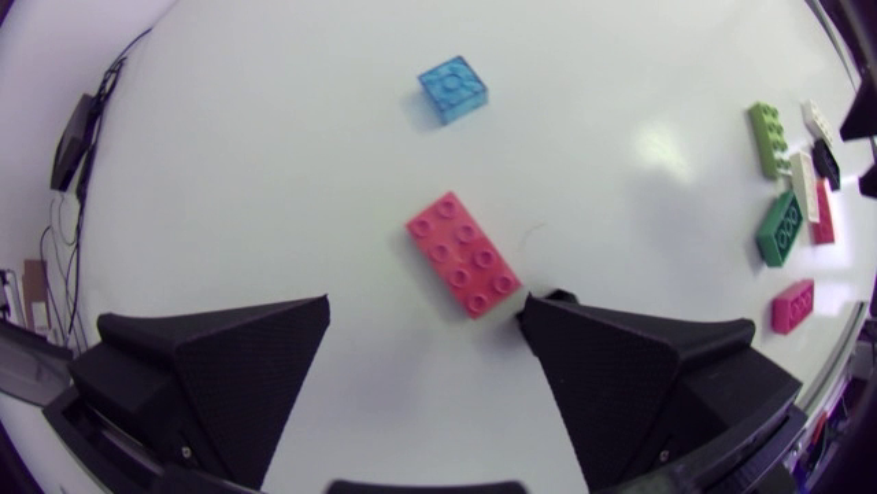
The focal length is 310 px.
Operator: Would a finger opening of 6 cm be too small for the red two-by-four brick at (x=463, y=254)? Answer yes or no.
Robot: no
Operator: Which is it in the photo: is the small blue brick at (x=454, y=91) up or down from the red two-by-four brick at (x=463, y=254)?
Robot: up
